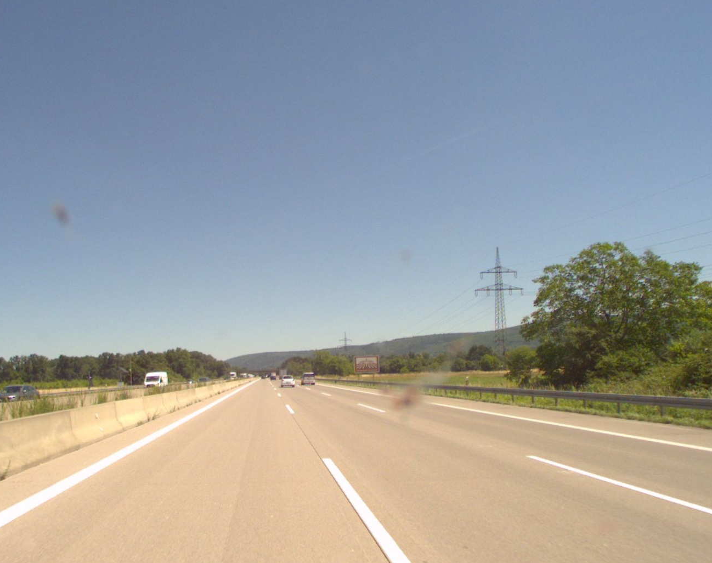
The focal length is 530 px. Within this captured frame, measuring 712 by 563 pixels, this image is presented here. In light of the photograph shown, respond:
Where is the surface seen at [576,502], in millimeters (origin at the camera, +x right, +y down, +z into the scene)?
(2538, 2565, 6348)

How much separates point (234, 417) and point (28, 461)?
11.1 metres

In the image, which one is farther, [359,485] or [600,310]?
[600,310]

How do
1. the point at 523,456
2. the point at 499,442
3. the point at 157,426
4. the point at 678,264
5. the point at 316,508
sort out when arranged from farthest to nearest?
the point at 678,264, the point at 157,426, the point at 499,442, the point at 523,456, the point at 316,508

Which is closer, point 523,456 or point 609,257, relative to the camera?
point 523,456

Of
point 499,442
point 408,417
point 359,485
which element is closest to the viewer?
point 359,485

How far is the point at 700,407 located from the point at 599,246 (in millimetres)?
24802

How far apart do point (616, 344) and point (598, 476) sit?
32.1m

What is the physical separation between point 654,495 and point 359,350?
231ft

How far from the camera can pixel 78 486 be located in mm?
6639

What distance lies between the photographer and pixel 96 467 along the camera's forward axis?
816 cm

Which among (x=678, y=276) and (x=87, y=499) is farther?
(x=678, y=276)

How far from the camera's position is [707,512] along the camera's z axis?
599 cm

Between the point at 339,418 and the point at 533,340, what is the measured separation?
100 feet

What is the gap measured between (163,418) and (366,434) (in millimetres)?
8517

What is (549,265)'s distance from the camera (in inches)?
1632

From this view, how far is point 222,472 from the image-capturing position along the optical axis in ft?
25.7

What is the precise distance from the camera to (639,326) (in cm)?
3938

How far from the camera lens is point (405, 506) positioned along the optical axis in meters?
5.90

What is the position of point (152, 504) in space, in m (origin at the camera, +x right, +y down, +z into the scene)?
(-2.43, 2.60, 5.76)

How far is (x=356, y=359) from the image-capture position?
7719 cm

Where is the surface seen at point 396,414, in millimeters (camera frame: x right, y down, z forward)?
(1459, 5035, 20317)

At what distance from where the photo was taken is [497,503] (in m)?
6.12
